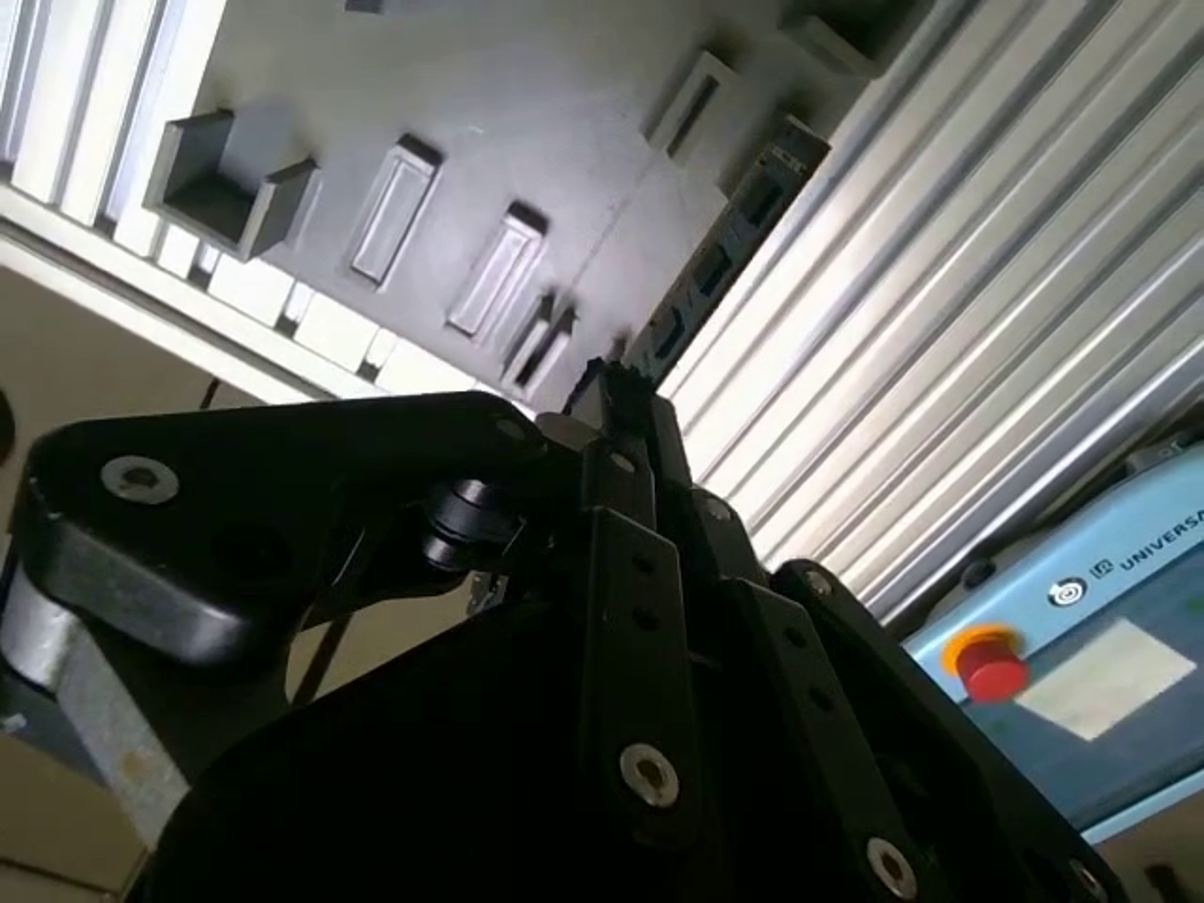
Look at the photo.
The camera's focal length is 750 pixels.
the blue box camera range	340 mm
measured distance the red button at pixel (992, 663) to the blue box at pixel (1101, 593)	60 mm
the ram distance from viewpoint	159 mm
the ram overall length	61 mm
